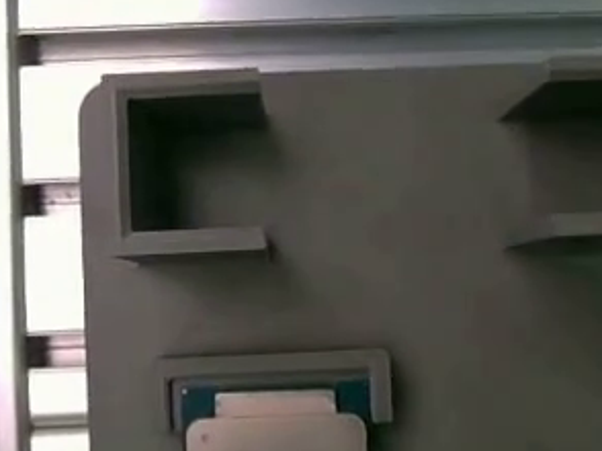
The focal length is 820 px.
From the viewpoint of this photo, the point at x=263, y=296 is 8 inches away.
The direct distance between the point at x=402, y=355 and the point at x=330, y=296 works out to 1 inch.
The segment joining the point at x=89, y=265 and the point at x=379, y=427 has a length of 3 inches.
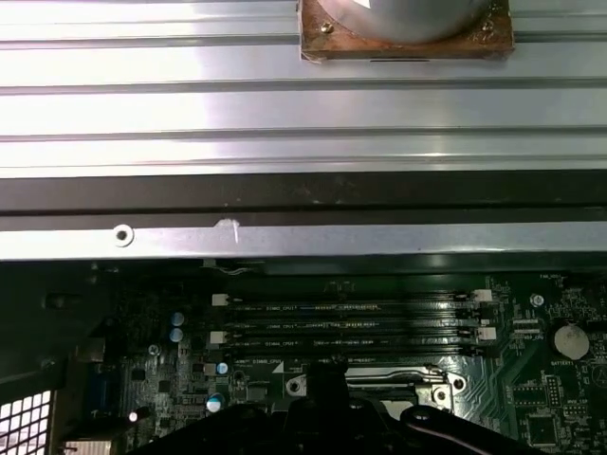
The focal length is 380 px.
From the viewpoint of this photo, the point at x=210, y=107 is 11 inches away.
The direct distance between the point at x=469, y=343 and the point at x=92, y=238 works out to 8 inches.
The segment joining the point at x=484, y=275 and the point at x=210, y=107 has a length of 9 inches.
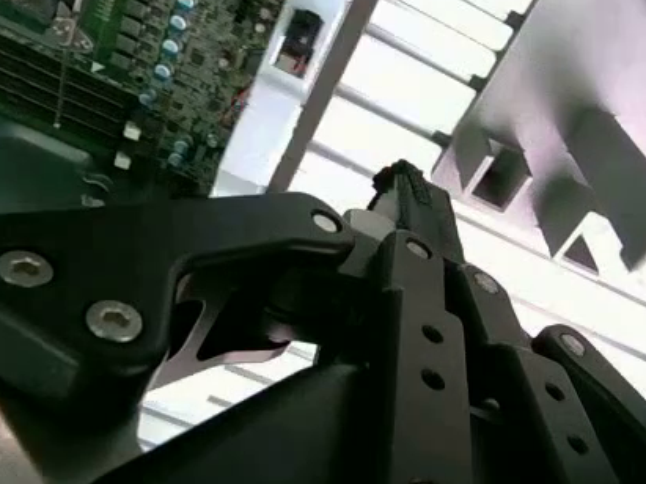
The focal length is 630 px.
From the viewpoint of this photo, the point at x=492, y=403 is 4 inches away.
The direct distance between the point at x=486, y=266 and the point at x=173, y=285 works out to 14 inches.
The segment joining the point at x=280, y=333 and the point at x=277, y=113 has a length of 4 inches.
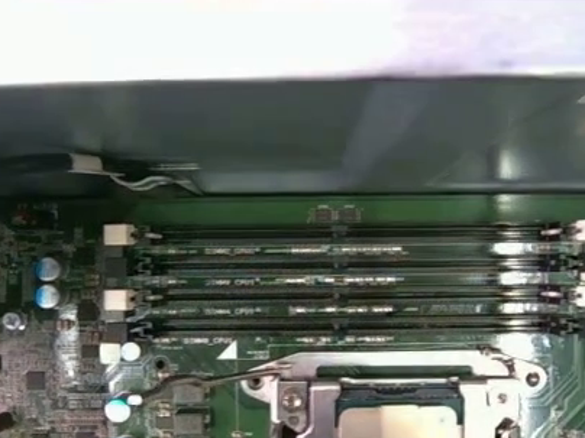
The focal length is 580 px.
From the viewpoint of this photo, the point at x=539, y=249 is 8 inches away.
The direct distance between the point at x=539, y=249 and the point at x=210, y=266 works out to 4 inches.
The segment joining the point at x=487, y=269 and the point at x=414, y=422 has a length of 2 inches.
